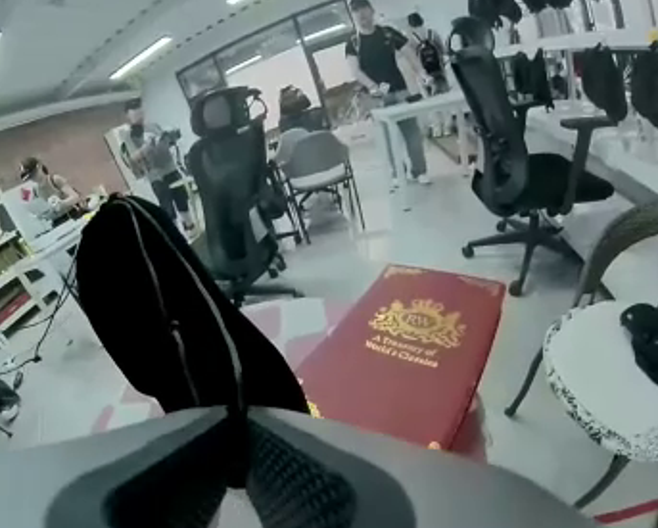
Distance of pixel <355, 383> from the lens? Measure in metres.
The camera is 0.300 m from pixel <355, 383>.
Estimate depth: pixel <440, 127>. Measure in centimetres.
Close to 399.9 cm.
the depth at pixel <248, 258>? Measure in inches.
Roughly 50.6 in from the viewpoint.
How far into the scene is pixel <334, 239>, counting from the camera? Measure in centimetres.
Estimated at 223.4 cm.
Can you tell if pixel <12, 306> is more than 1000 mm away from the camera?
yes
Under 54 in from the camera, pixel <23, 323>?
no
